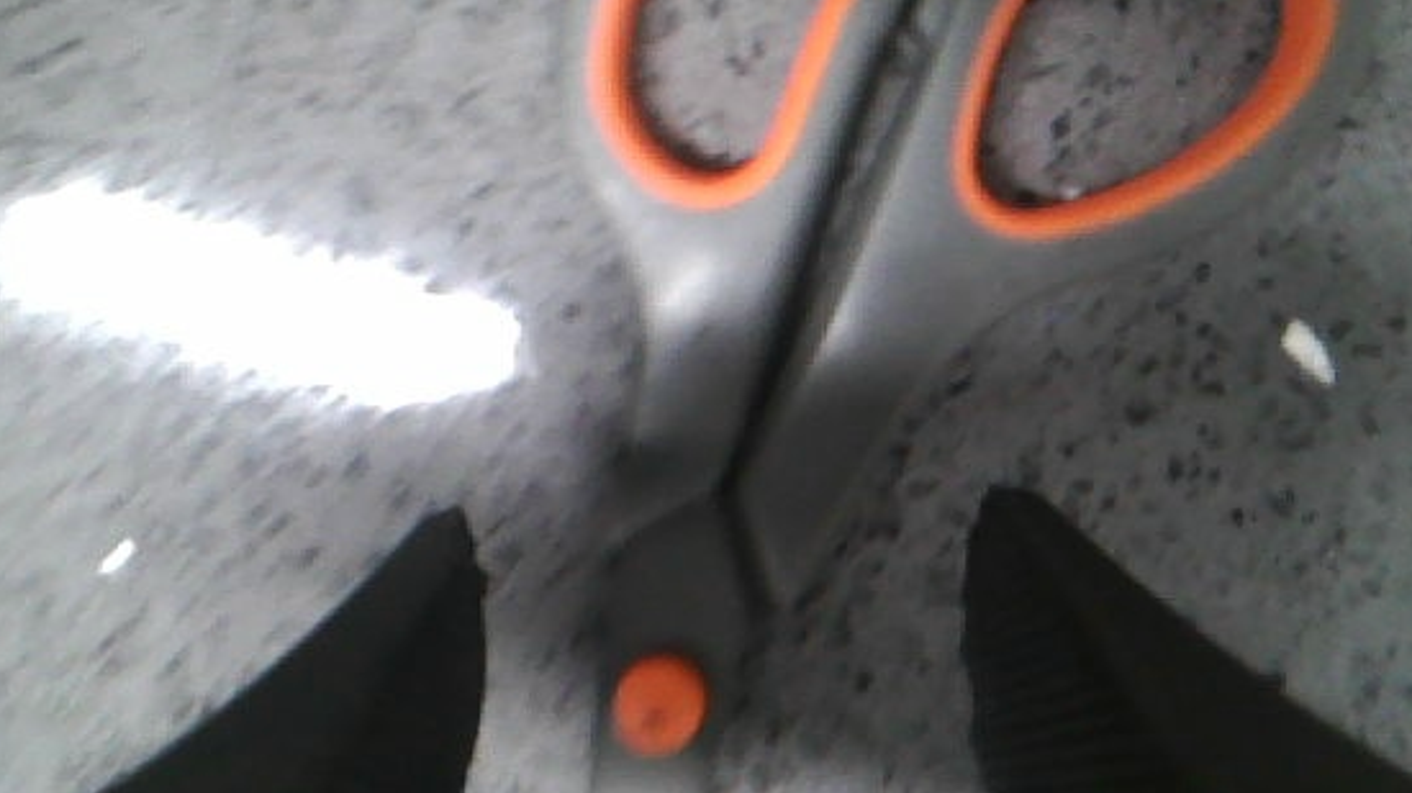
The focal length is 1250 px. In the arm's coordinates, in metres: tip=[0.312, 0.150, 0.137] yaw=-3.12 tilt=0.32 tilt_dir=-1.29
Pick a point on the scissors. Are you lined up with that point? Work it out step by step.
Scissors: at (779, 370)
Where the gripper would land: (753, 540)
Error right in the image ≈ 0.003 m
Error up in the image ≈ 0.018 m
Image right, in the arm's axes = (cos(yaw), sin(yaw)) = (cos(-3.12), sin(-3.12)) = (-1.000, -0.022)
Image up, in the arm's axes = (-sin(yaw), cos(yaw)) = (0.022, -1.000)
Move = error right · image right + error up · image up = 0.003 · (-1.000, -0.022) + 0.018 · (0.022, -1.000) = (-0.003, -0.018) m
Goal = tip + move = (0.312, 0.150) + (-0.003, -0.018) = (0.309, 0.132) m
Distance to move = √((-0.003)² + (-0.018)²) = 0.018 m
Lined up (within 0.02 m)? 0.018 < 0.02, so yes
